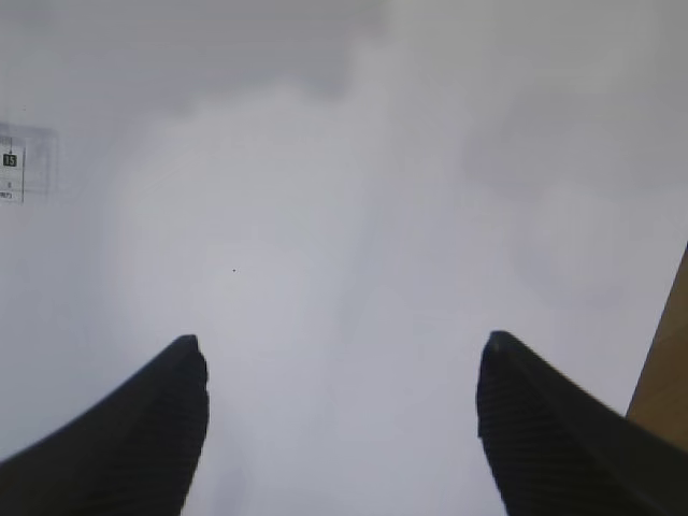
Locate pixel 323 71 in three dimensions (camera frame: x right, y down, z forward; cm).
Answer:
(-1.1, -8.2, 26.1)

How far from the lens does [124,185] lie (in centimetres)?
25.2

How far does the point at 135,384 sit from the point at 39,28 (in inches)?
8.03

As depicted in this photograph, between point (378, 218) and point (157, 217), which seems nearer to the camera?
point (157, 217)

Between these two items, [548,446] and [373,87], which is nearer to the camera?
[548,446]

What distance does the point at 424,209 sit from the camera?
289 millimetres

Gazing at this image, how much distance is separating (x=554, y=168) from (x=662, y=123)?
2.84 inches

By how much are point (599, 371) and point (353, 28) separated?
10.16 inches

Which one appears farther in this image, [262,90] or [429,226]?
[429,226]

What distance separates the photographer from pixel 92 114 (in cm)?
24.2

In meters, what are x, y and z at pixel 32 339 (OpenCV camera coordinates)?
(-0.151, 0.049, 0.257)

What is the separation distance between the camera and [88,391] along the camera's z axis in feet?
0.883

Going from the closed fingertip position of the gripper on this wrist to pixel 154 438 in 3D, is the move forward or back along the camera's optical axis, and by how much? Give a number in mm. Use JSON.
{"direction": "back", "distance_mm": 33}

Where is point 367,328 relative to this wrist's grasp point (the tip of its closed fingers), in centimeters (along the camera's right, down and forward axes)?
(1.3, 2.5, 17.6)

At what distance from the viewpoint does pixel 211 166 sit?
25.9 cm

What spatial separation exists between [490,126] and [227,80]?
0.459 feet

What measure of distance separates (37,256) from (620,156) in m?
0.315

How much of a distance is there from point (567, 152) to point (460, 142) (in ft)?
0.214

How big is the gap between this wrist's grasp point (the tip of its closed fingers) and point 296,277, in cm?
16.2

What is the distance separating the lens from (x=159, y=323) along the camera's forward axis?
0.885ft

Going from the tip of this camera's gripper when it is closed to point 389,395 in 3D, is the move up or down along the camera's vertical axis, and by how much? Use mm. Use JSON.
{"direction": "down", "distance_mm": 66}

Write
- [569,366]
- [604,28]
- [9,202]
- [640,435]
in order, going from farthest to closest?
1. [569,366]
2. [604,28]
3. [9,202]
4. [640,435]

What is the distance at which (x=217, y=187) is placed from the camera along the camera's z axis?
26.1 centimetres

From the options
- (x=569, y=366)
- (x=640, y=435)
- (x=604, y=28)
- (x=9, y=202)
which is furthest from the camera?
(x=569, y=366)

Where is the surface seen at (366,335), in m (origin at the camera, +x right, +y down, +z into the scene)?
(0.011, 0.055, 0.298)

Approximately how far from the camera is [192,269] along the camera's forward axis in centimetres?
26.8

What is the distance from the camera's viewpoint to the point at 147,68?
24.3cm
